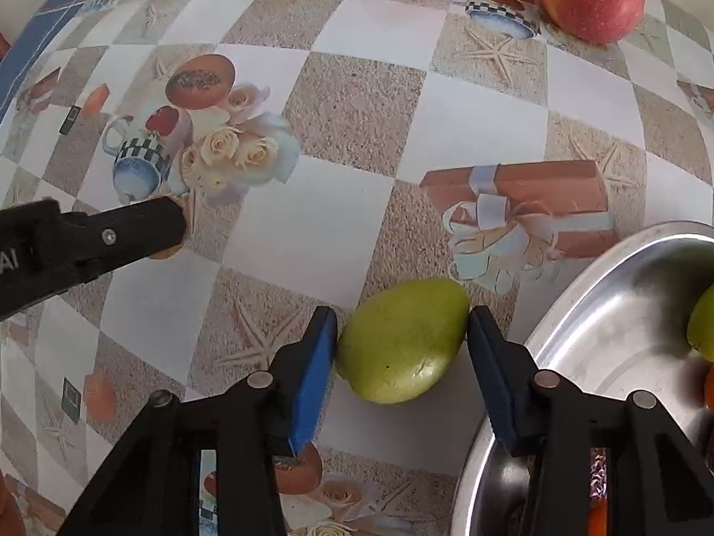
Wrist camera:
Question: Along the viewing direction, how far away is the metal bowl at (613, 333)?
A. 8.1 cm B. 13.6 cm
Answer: B.

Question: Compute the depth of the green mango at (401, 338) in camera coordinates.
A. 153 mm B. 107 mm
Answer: B.

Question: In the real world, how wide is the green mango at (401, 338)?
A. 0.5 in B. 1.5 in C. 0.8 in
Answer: B.

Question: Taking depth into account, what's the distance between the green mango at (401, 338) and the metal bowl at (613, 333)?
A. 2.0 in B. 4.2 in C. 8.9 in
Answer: B.

